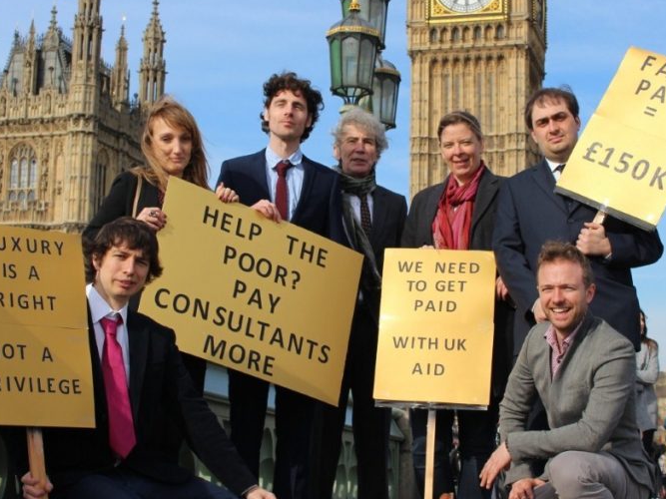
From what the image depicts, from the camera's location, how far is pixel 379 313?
465 cm

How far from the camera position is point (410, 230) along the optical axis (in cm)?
478

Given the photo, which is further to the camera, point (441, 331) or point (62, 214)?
point (62, 214)

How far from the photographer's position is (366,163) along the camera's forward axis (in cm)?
480

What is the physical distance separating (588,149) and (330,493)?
1700 mm

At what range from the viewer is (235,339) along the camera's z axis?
4406 millimetres

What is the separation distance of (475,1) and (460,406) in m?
50.2

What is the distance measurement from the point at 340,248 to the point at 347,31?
5081mm

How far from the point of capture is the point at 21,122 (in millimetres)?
46368

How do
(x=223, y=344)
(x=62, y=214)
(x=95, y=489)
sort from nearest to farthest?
(x=95, y=489) → (x=223, y=344) → (x=62, y=214)

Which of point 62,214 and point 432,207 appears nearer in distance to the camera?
point 432,207

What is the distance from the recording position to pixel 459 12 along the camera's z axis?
173 ft

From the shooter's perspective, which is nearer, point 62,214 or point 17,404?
point 17,404

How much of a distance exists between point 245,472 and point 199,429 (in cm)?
21

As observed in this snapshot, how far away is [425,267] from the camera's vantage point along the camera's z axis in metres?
4.47

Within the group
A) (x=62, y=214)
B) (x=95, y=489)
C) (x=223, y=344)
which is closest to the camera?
(x=95, y=489)

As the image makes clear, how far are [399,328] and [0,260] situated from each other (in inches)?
61.7

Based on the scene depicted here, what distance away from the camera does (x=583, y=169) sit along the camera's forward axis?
4.31 m

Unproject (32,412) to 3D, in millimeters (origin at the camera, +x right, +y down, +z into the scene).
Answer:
(-858, 466, 3444)

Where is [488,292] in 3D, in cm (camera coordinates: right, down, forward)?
(58, 16, 448)

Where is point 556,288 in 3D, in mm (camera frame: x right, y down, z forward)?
(695, 123, 3715)

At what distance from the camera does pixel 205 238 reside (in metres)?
4.44

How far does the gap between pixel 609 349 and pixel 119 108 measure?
151 feet
